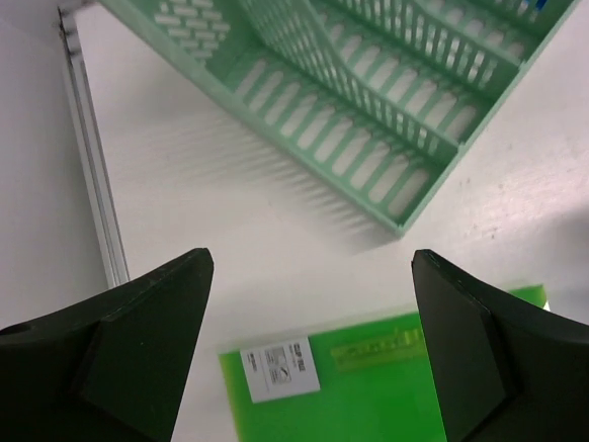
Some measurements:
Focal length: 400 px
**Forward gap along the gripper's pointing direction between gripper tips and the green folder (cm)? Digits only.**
1.2

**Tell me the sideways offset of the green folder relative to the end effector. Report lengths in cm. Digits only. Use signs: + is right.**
5.1

